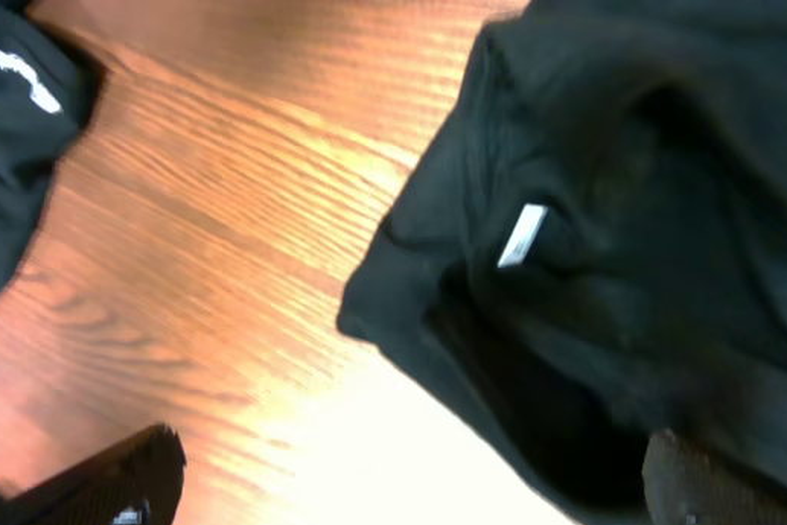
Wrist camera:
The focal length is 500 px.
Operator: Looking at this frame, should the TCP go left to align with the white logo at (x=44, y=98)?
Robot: Yes.
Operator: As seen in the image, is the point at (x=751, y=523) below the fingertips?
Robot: Yes.
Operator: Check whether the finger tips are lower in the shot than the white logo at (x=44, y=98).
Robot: Yes.
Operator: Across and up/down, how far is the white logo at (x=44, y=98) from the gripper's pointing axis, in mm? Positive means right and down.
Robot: -214, -45
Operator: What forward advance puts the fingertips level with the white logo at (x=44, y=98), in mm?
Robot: 225
